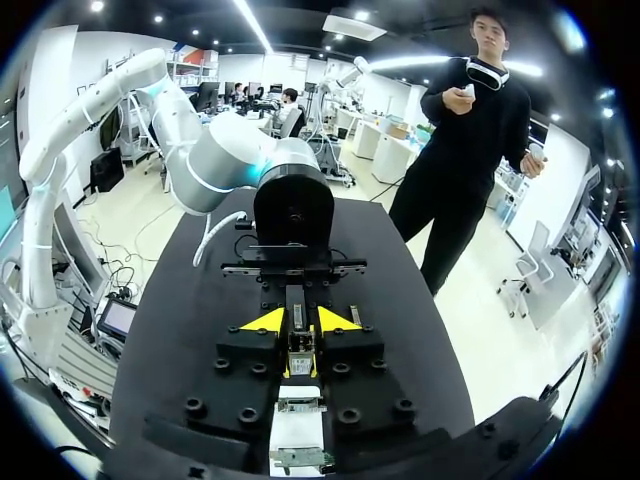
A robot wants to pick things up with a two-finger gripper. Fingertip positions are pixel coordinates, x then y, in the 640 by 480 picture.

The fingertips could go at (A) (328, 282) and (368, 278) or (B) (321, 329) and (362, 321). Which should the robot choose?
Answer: A

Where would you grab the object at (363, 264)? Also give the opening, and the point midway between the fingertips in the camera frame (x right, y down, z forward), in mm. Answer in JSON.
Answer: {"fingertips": [[345, 270], [354, 292]], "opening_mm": 29, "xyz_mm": [43, 49, 211]}

